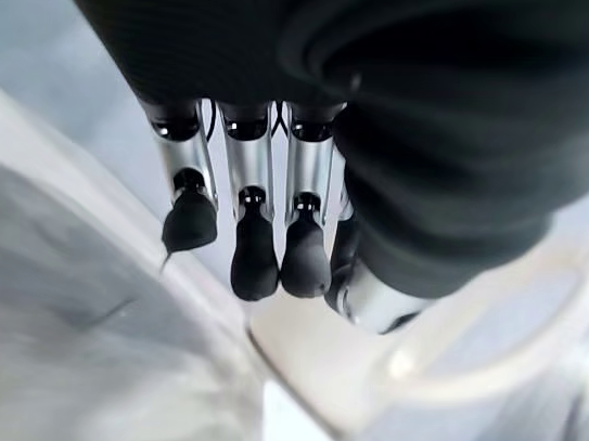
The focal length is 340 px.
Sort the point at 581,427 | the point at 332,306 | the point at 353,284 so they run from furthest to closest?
the point at 581,427 > the point at 332,306 > the point at 353,284

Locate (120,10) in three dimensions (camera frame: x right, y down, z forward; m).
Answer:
(-0.031, -0.037, 0.063)

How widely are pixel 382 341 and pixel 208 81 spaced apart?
0.21 metres

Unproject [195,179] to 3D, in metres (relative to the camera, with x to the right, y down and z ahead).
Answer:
(-0.037, -0.015, 0.129)

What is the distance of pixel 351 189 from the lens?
7.7 centimetres

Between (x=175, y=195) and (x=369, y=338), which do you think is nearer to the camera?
(x=175, y=195)

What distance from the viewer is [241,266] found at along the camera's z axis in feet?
0.41

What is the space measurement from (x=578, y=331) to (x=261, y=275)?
0.26m

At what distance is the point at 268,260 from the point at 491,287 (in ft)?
0.66

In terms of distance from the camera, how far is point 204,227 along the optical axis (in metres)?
0.12

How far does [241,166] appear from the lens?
0.14 meters

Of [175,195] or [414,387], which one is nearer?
[175,195]

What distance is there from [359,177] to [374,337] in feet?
0.63

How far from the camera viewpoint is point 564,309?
248 mm

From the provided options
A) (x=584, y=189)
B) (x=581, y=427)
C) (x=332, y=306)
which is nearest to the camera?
(x=584, y=189)

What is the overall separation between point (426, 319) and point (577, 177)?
0.21m

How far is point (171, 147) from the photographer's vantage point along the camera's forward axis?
123 millimetres

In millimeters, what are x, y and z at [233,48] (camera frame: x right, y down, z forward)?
(-11, -31, 65)

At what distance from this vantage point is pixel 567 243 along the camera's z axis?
26.1 cm

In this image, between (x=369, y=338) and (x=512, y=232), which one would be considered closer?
(x=512, y=232)

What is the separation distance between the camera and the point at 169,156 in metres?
0.13

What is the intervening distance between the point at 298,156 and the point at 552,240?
238 mm

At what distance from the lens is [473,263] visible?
0.236ft
